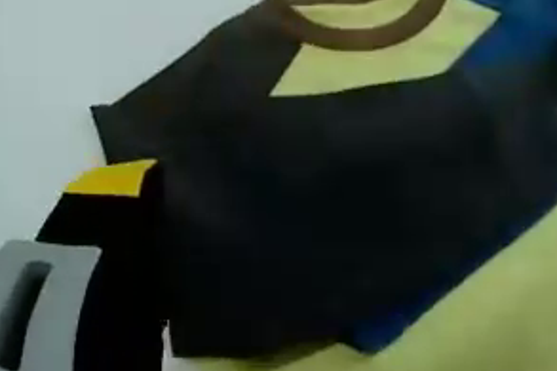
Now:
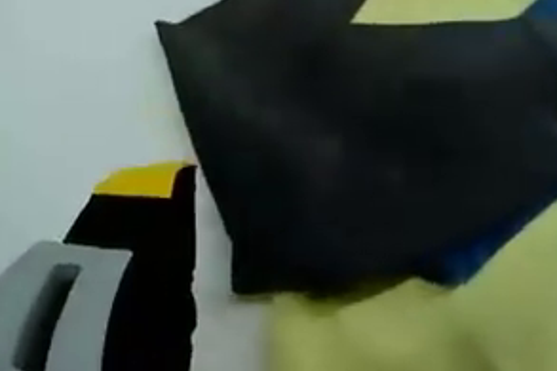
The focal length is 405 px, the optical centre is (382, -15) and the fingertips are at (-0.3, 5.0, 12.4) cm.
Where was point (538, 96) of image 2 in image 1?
[471, 153]
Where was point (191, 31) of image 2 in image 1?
[123, 112]
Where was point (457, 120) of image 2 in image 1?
[377, 190]
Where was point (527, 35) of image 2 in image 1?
[457, 89]
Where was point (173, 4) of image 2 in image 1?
[107, 80]
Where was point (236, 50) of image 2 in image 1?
[164, 131]
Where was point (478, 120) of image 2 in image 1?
[400, 188]
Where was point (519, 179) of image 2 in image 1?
[443, 246]
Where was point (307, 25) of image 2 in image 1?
[227, 102]
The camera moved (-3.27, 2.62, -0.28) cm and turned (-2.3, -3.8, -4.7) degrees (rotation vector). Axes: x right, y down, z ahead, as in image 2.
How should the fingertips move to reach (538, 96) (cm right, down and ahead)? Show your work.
Same point in image 1: (471, 153)
Lens distortion: too large to triangulate
Depth by eye ≈ 19.4 cm
Right of the camera ≈ 8.2 cm
Down from the camera ≈ 5.8 cm
From the fingertips = (right, down, depth) - fingertips = (8.2, 5.8, 19.4) - (-0.3, 5.0, 12.4) = (8.5, 0.8, 7.0) cm
Between the fingers? no
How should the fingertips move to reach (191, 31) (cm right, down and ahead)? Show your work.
Same point in image 1: (123, 112)
Lens distortion: too large to triangulate
Depth by eye ≈ 18.8 cm
Right of the camera ≈ -9.7 cm
Down from the camera ≈ 2.3 cm
From the fingertips = (right, down, depth) - fingertips = (-9.7, 2.3, 18.8) - (-0.3, 5.0, 12.4) = (-9.4, -2.7, 6.4) cm
Between the fingers? no
